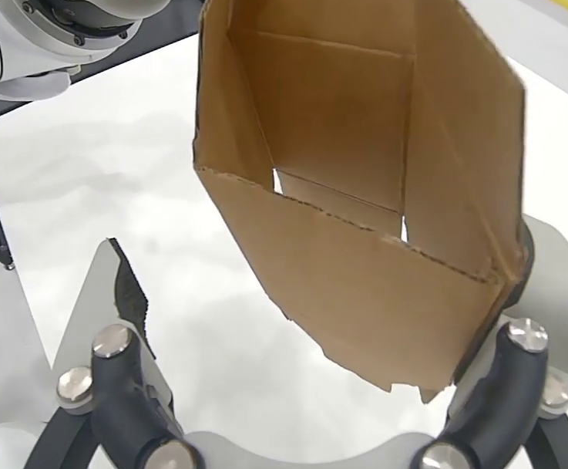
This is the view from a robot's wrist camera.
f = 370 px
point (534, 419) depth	66 mm
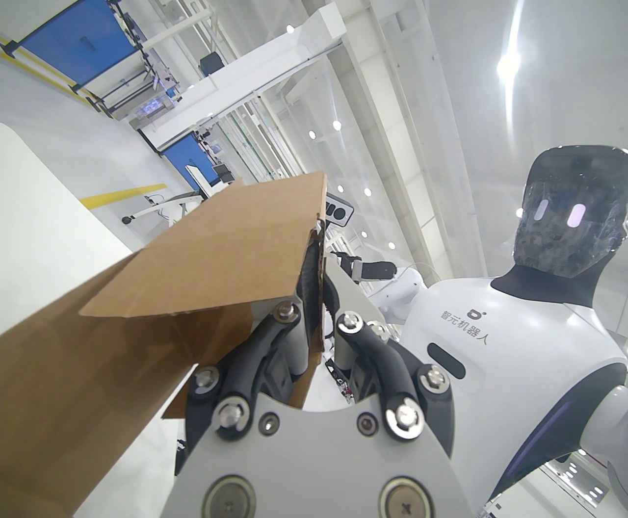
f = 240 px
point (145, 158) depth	3950 mm
